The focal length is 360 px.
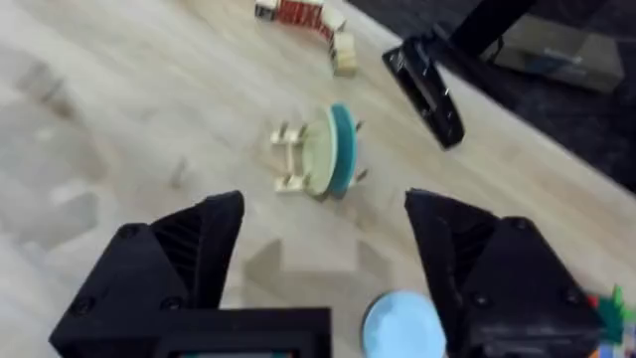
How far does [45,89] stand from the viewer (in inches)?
18.46

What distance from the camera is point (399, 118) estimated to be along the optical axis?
22.32 inches

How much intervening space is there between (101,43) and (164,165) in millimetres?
196

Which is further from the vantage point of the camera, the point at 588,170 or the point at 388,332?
the point at 588,170

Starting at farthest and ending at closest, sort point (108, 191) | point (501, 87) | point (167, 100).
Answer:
point (501, 87) → point (167, 100) → point (108, 191)

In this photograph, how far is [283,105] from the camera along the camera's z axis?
532mm

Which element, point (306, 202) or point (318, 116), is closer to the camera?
point (318, 116)

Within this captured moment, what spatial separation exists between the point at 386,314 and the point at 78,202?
415mm

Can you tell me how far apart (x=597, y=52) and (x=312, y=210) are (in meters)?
1.91

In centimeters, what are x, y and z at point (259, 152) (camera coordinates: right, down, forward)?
(-8.7, -2.9, 50.7)

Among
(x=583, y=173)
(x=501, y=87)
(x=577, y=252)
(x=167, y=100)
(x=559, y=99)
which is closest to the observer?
(x=167, y=100)

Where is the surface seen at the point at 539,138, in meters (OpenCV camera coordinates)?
(0.366, -0.059, 0.613)

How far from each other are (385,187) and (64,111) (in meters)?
0.44

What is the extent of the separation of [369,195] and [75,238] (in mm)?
378

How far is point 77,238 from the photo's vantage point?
1.427 feet

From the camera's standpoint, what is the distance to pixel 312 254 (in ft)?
1.60

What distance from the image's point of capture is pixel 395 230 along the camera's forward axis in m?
0.52

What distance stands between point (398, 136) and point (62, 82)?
47.1cm

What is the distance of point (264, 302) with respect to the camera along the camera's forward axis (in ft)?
1.51

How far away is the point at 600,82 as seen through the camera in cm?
176.3

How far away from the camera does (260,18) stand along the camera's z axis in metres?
0.56

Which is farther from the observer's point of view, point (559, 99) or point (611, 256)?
point (559, 99)

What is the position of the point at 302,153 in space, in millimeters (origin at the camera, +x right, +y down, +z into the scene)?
(-29, -28, 519)
